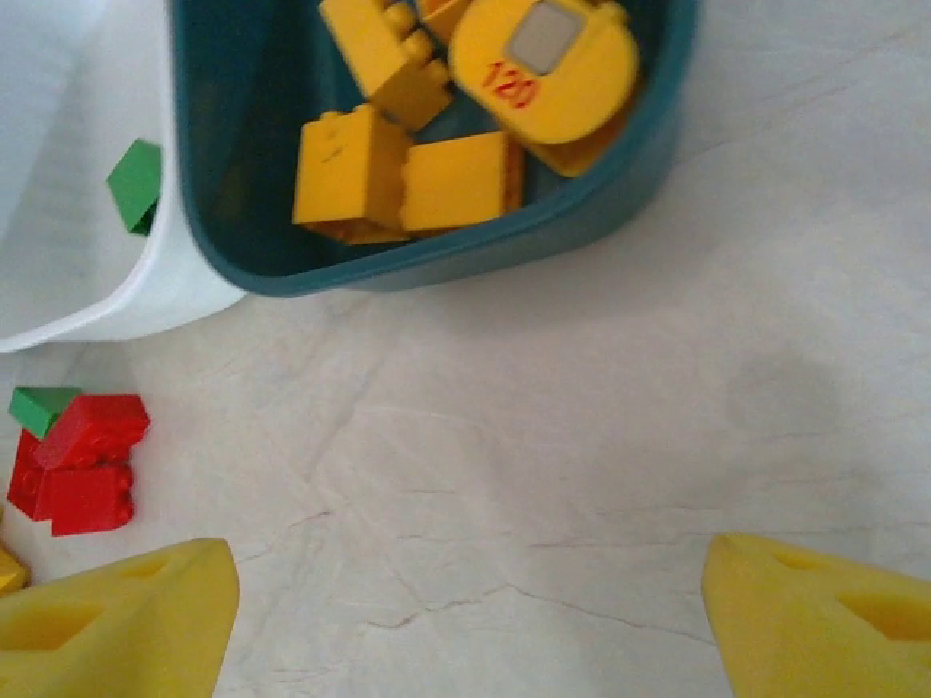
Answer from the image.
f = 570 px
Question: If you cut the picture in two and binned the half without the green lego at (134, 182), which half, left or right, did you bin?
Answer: right

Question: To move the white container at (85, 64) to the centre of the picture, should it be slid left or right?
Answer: right

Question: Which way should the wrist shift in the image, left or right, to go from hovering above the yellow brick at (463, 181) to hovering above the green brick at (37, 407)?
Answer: left

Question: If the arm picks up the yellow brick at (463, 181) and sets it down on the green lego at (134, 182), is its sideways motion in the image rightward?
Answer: no

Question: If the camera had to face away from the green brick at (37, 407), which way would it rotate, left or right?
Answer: right

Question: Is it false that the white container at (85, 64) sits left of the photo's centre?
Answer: no

